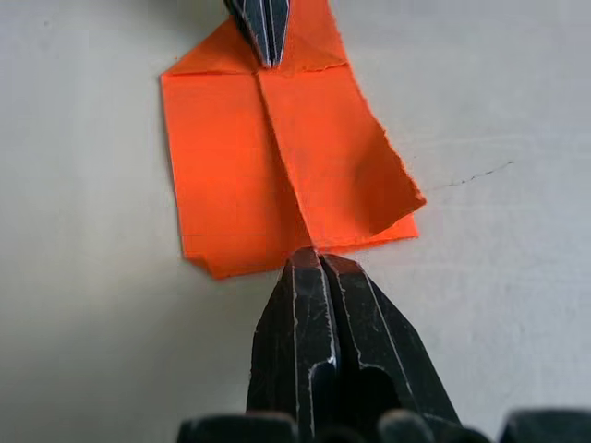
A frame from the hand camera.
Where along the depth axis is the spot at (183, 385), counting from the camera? The depth is 9.4 centimetres.
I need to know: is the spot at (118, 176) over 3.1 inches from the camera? yes
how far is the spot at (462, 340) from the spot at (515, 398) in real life I'd say 2.1 centimetres.
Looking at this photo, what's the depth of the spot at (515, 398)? Depth: 10.3 centimetres.
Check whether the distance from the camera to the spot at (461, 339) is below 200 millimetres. yes
